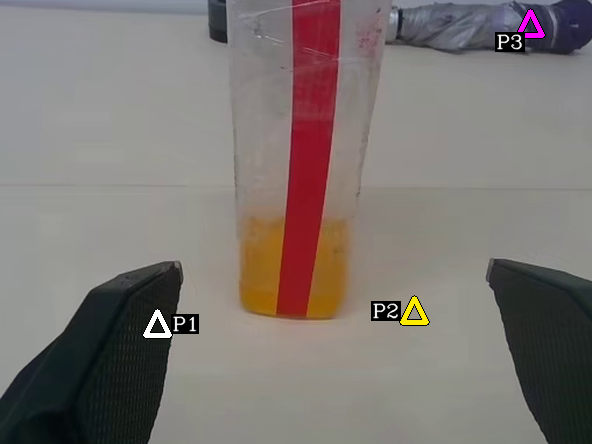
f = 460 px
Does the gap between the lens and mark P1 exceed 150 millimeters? No
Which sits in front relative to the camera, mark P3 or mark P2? Mark P2
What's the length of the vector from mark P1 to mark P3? 530 millimeters
